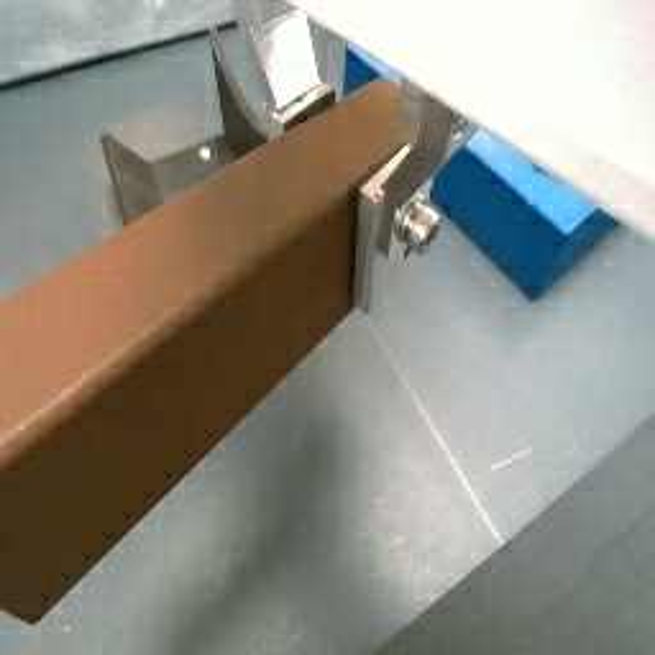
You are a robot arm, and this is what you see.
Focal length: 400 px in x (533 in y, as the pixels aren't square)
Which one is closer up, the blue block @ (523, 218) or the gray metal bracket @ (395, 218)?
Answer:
gray metal bracket
